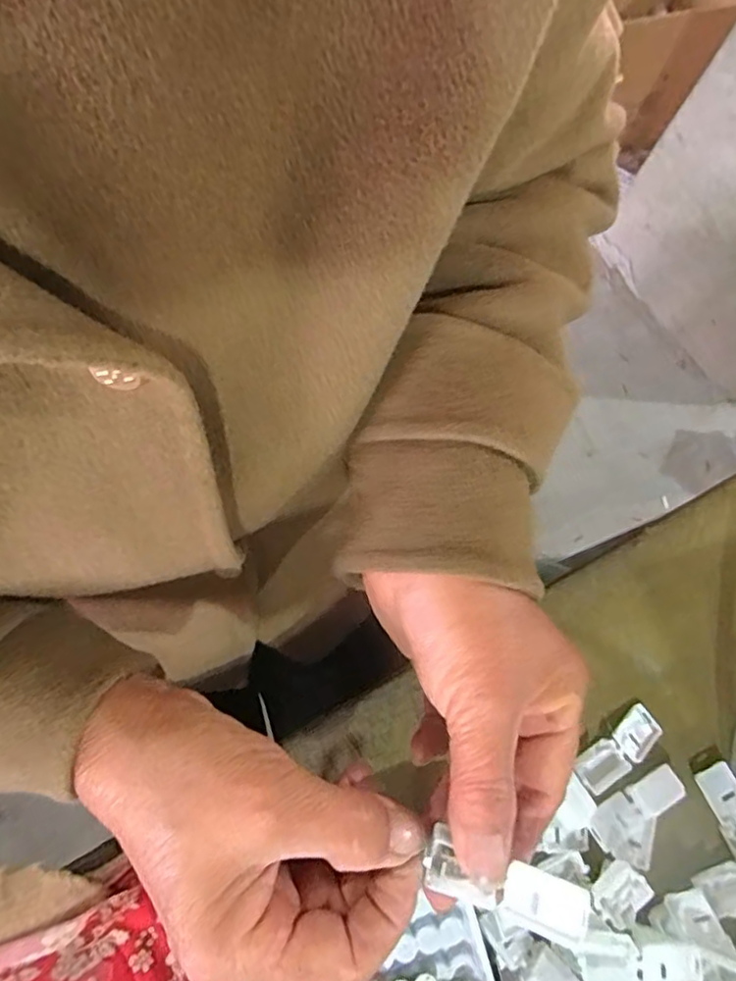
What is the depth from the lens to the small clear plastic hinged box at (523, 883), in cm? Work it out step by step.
Edge pixels: (425, 851), (589, 925)
Actual size across the view: about 6.2 cm
Apparent size = sqrt((589 - 425)^2 + (925 - 851)^2) = 180 px
Focal length: about 610 px
Depth = focal length * actual size / apparent size = 610 * 6.2 / 180 = 21.0 cm
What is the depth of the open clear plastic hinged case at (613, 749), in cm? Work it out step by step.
Edge pixels: (582, 785), (654, 717)
Actual size across the view: about 5.4 cm
Apparent size = sqrt((654 - 582)^2 + (785 - 717)^2) = 99 px
Depth = focal length * actual size / apparent size = 610 * 5.4 / 99 = 33.3 cm
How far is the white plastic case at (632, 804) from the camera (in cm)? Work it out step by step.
Edge pixels: (593, 837), (682, 783)
Actual size across the view: about 5.5 cm
Apparent size = sqrt((682 - 593)^2 + (837 - 783)^2) = 104 px
Depth = focal length * actual size / apparent size = 610 * 5.5 / 104 = 32.3 cm
